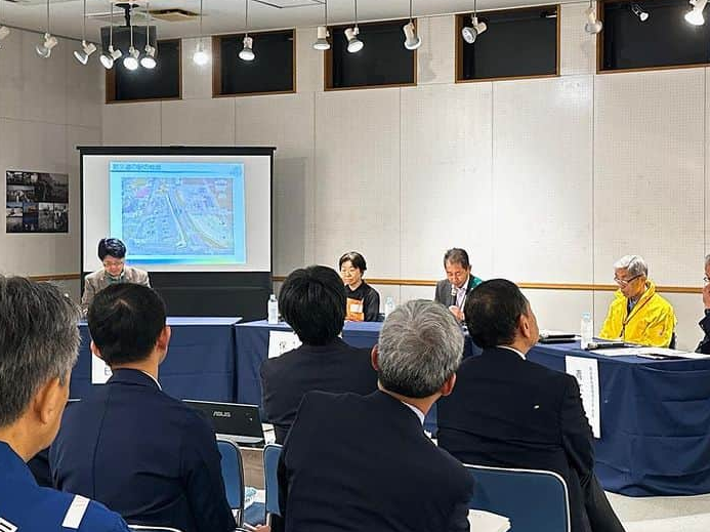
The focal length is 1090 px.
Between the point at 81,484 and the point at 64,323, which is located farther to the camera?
the point at 81,484

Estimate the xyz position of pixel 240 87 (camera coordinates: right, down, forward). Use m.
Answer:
(-1.16, -1.80, 10.95)

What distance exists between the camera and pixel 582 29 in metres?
9.26

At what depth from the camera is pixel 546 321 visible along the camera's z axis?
9.49 metres

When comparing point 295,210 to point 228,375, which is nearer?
point 228,375

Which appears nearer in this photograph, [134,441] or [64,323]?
[64,323]

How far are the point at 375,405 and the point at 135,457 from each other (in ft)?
1.94

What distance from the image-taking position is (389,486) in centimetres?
247

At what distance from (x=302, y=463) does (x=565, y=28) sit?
743 centimetres

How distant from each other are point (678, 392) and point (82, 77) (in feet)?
24.8

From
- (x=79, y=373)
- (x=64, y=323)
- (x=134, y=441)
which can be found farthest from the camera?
(x=79, y=373)

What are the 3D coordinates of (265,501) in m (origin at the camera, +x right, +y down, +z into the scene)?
(-0.30, 0.79, 3.72)

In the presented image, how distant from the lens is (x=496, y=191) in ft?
31.9

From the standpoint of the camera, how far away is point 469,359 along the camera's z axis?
3.66 meters

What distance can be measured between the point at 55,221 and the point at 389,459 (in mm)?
9137

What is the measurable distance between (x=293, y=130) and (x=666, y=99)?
358 centimetres

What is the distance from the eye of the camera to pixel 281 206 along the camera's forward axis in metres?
10.8

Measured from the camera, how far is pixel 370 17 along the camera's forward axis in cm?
1002

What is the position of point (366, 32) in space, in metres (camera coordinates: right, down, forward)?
(0.11, -2.23, 10.36)

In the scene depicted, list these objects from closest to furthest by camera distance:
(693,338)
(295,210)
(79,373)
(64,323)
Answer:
(64,323), (79,373), (693,338), (295,210)

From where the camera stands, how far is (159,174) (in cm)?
1021

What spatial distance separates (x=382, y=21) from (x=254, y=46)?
144 cm

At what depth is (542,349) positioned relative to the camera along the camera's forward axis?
6.39 meters
